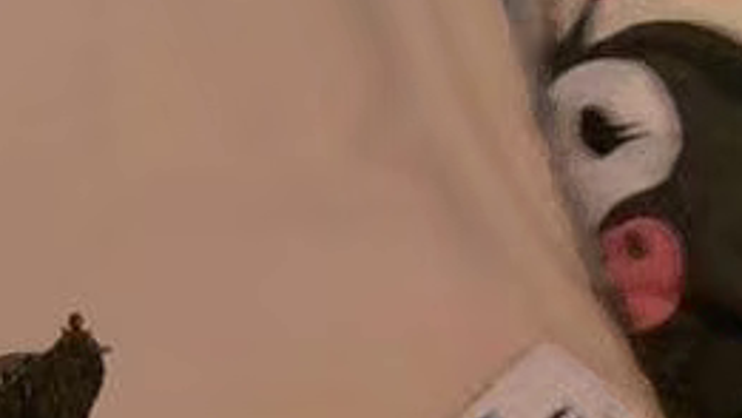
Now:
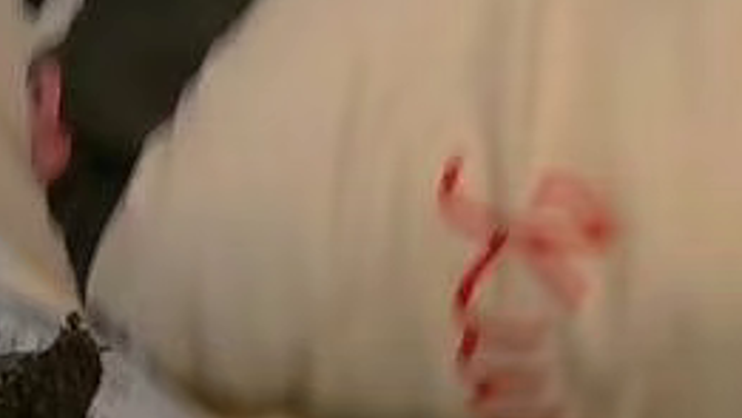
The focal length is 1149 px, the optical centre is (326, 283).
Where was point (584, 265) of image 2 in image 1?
out of view
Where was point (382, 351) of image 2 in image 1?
out of view
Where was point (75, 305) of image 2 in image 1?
out of view
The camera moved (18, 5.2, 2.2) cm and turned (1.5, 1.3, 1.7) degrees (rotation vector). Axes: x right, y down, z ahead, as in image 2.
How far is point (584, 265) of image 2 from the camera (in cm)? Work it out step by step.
Match in image 1: out of view, so can't triangulate
Depth ≈ 26.7 cm
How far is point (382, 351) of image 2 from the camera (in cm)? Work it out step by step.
Match in image 1: out of view, so can't triangulate
Depth ≈ 27.9 cm
